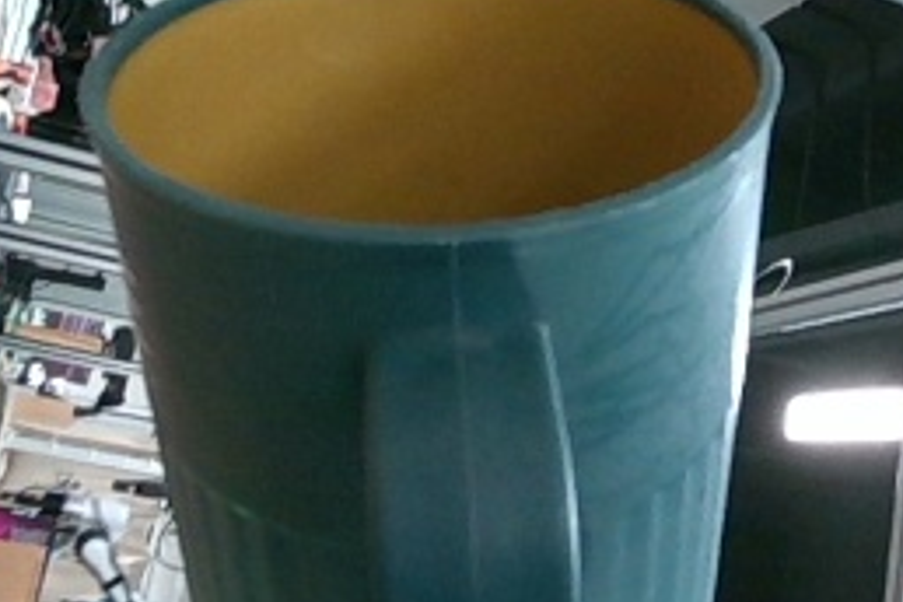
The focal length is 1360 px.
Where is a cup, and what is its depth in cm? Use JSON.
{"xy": [435, 187], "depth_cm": 20.1}
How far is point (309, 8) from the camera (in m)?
0.183
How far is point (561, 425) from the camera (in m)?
0.124
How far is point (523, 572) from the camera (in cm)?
11.9
